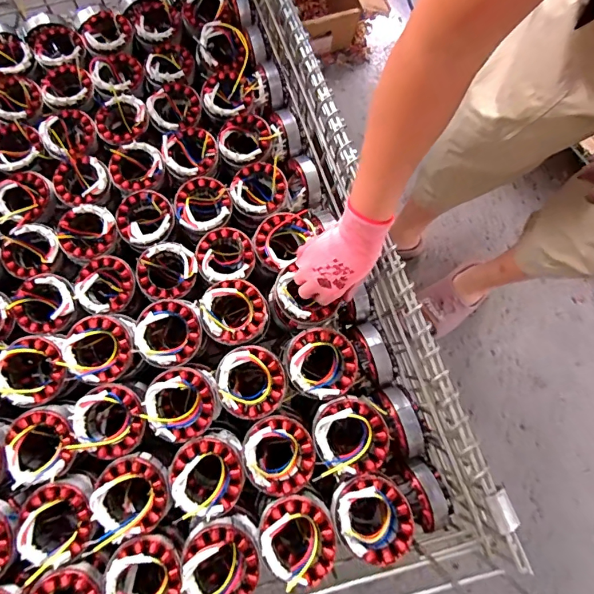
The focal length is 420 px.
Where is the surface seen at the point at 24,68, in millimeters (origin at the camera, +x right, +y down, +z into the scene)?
(-470, -394, 623)

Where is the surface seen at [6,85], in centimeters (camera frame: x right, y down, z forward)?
(-49.2, -35.7, 60.8)

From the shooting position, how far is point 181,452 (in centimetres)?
51.1

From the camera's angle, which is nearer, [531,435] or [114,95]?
[114,95]

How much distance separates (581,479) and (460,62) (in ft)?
3.213

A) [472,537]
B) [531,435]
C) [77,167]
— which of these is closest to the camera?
[472,537]

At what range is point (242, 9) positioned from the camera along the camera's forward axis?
701 mm

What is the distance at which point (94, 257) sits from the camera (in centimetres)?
58.4

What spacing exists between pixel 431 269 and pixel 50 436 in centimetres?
84.4

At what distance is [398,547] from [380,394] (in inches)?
6.43

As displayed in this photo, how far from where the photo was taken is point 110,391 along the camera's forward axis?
1.663 ft

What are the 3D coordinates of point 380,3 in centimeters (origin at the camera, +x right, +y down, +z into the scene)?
(21.9, -79.5, 109.1)

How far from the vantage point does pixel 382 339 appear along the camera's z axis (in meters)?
0.586

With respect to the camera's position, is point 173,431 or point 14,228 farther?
point 14,228

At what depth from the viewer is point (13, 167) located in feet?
1.917

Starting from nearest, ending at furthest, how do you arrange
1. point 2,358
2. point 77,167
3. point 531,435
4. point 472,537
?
1. point 2,358
2. point 472,537
3. point 77,167
4. point 531,435

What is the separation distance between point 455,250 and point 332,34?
629 mm

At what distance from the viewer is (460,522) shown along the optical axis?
0.566 metres

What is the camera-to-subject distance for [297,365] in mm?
530

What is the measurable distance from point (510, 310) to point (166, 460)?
844 millimetres

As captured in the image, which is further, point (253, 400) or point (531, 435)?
point (531, 435)

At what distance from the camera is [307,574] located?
0.501 metres

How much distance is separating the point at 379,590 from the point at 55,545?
365 millimetres
